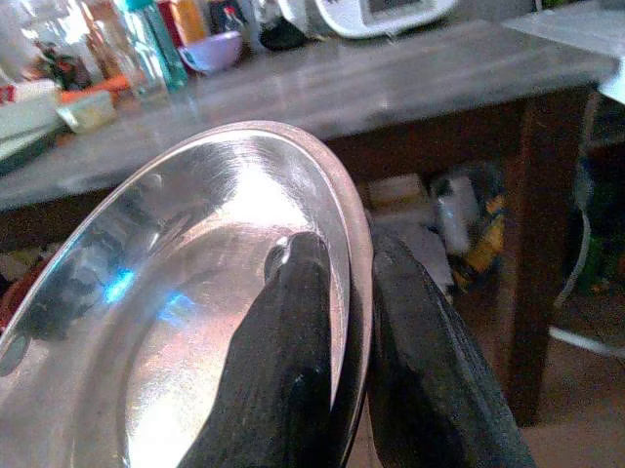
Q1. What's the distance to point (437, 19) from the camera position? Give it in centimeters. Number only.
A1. 67

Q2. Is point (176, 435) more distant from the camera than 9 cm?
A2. Yes.

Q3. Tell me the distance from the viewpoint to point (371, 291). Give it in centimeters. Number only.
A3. 8

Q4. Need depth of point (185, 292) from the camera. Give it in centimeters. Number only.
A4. 17

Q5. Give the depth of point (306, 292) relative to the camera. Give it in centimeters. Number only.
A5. 7

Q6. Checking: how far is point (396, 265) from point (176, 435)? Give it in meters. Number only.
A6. 0.10

